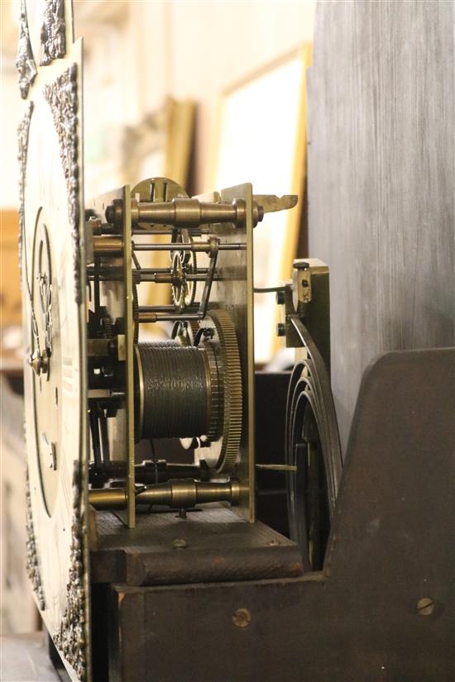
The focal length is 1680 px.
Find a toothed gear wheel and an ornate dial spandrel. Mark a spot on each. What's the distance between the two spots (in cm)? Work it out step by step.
Toothed gear wheel: pixel (231, 395), depth ≈ 83.4 cm
Ornate dial spandrel: pixel (69, 151), depth ≈ 76.9 cm
Offset across the image ≈ 13.6 cm
Depth offset = 83.4 - 76.9 = 6.5 cm
Distance = √(offset across the image² + depth offset²) = √(13.6² + 6.5²) = 15.1 cm
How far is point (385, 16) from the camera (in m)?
0.952
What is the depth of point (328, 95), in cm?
107.1
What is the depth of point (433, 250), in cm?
89.5
